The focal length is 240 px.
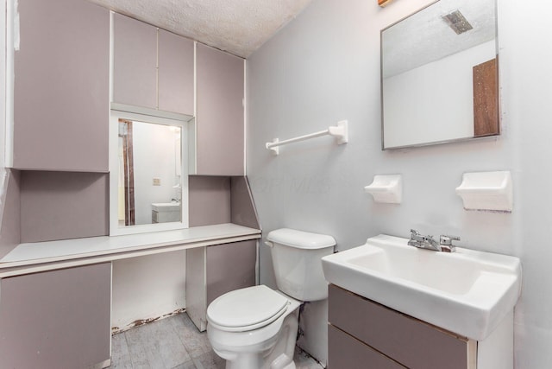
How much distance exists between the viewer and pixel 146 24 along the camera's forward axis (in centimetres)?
166

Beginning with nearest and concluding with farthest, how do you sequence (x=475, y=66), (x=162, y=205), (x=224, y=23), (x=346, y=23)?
(x=475, y=66)
(x=346, y=23)
(x=224, y=23)
(x=162, y=205)

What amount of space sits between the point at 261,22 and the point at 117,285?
218 cm

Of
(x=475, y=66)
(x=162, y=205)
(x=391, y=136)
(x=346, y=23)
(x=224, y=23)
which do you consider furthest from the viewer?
(x=162, y=205)

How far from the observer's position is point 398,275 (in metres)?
0.98

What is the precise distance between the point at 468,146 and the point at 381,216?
447mm

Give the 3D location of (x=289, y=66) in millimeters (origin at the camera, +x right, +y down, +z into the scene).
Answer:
(93, -826, 1660)

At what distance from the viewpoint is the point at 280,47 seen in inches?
68.5

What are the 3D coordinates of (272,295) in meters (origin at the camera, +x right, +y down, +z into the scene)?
(-0.02, 0.64, 1.36)

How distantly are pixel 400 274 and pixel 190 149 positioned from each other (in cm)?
172

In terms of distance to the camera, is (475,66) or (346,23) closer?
(475,66)

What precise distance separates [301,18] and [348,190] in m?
1.18

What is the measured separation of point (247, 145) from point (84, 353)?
1712 millimetres

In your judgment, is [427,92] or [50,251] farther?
[50,251]

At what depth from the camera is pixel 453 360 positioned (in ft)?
1.89

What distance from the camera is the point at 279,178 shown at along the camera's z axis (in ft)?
5.78

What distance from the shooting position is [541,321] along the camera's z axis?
2.43ft

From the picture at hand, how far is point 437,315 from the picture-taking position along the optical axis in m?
0.59

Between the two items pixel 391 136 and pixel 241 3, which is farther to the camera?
pixel 241 3

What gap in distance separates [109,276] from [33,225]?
638 mm

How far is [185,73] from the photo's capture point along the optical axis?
183 cm

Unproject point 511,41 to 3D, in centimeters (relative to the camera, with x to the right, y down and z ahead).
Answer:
(79, -48, 79)

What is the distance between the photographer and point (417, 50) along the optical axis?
1.01 meters
